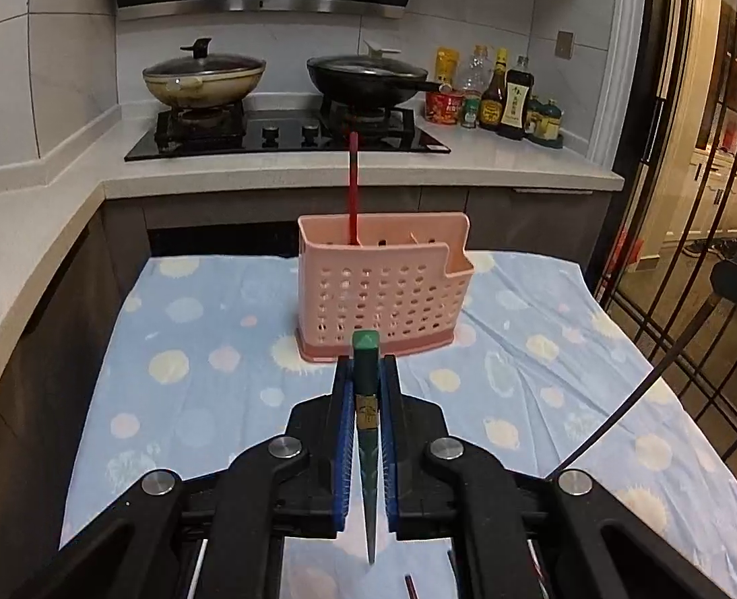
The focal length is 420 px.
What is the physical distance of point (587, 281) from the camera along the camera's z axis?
124.1 centimetres

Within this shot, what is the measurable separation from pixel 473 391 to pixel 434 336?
8.2cm

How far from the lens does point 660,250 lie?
2.155m

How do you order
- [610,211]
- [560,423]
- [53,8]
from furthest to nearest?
[610,211]
[53,8]
[560,423]

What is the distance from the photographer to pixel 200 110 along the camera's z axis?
36.38 inches

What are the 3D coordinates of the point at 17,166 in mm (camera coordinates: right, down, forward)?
(-712, -246, 582)

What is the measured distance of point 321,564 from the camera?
27.1 cm

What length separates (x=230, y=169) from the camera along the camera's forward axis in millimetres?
741

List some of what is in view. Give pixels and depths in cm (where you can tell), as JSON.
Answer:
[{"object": "black gas hob", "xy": [292, 135], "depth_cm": 94.2}, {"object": "green chopstick", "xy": [366, 354]}, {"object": "pink perforated plastic utensil holder", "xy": [382, 296], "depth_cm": 41.7}]

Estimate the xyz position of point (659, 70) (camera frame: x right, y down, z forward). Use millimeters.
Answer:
(858, -640, 850)

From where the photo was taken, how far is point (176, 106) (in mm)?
845

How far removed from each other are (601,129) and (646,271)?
1495 mm

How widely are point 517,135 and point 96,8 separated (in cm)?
131.1

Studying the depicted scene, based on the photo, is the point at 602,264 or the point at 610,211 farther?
the point at 602,264

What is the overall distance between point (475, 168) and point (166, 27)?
1.013 meters

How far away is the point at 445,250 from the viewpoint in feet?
1.311

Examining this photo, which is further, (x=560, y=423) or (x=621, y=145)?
(x=621, y=145)

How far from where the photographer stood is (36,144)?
1.915ft
